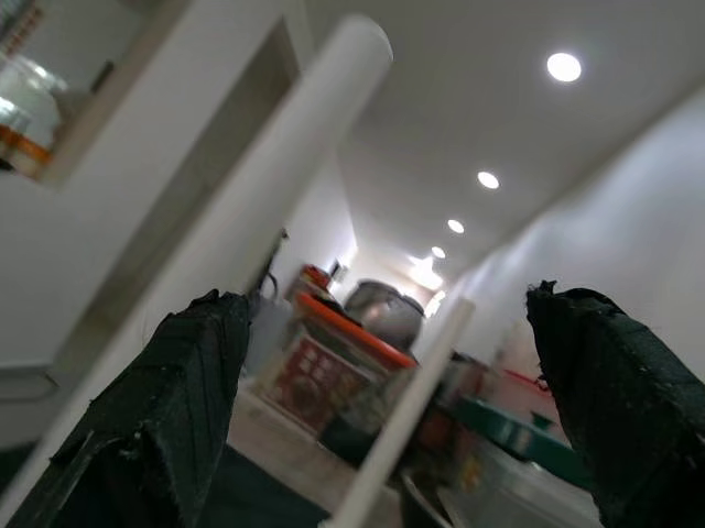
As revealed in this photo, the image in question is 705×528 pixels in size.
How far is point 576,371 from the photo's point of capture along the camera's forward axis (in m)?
0.083

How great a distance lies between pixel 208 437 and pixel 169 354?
1.7cm

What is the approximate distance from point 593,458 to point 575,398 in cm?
1.0

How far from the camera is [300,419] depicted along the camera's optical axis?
1005 mm

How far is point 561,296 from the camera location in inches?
3.72

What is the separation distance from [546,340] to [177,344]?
7.4cm

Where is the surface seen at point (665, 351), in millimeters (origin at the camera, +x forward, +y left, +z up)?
(72, -50, -15)

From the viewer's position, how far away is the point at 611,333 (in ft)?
0.247

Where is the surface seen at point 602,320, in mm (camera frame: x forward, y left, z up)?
(78, -44, -11)

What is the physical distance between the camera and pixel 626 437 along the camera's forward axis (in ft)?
0.225

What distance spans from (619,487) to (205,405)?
6.9 cm

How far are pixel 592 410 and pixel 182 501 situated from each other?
0.229ft

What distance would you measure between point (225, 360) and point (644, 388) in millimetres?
72

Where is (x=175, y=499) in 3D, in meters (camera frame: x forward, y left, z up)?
(0.065, 0.027, -0.036)

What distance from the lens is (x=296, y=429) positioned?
100.2 cm

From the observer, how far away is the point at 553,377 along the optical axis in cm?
9.2

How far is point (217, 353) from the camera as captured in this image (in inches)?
3.27

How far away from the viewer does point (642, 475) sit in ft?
0.213
